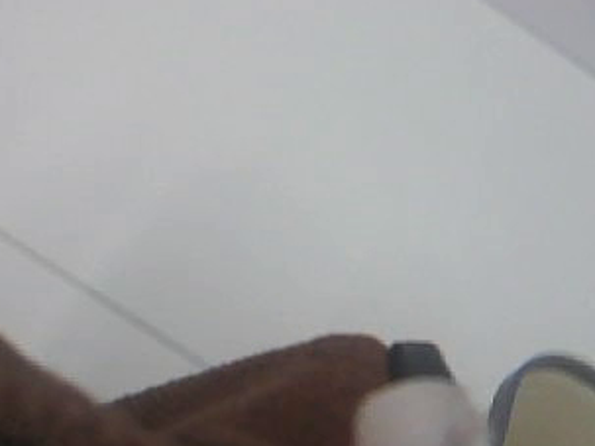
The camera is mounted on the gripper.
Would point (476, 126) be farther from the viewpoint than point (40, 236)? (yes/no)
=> yes
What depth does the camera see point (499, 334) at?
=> Point (499, 334) sits about 27.8 inches away.
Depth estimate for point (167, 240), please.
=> Estimated at 25.2 inches.
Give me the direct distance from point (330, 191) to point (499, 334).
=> Somewhere around 6.3 inches.
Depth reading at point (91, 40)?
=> It's about 28.1 inches away.
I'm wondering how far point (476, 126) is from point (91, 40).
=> I get 13.2 inches.
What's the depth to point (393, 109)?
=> The camera is 32.1 inches from point (393, 109).
